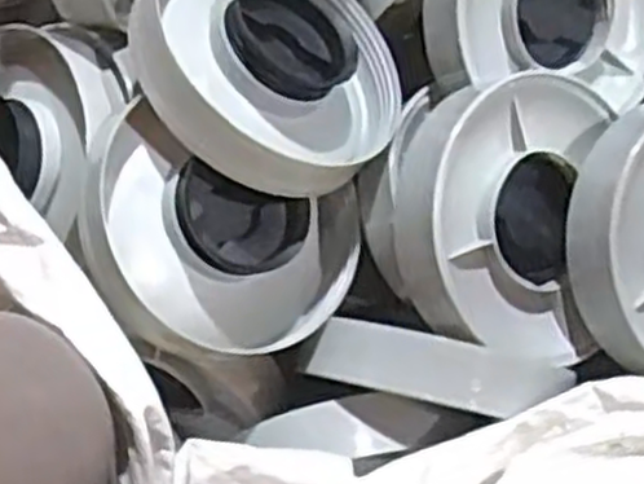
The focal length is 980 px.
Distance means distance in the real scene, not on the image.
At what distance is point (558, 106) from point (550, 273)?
91mm

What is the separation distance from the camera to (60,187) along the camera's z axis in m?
0.554

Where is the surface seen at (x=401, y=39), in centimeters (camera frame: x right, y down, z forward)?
(5.3, -13.9, 68.1)

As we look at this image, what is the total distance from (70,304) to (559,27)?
35.1 centimetres

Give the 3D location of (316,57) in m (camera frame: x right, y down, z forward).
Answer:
(-0.004, -0.103, 0.549)

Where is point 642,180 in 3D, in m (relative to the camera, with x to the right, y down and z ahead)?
(0.163, -0.032, 0.524)

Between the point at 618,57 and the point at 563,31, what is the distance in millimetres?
35

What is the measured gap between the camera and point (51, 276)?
0.398 m

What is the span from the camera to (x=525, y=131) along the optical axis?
1.740 ft

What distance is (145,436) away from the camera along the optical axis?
402mm

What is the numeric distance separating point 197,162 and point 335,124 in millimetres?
81

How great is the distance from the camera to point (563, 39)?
0.597m

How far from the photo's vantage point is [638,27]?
1.968ft

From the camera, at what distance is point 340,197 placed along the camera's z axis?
57.5 centimetres

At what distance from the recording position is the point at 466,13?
553mm

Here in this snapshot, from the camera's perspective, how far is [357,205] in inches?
22.75

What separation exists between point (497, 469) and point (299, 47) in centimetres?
24.7

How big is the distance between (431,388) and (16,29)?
1.054 feet
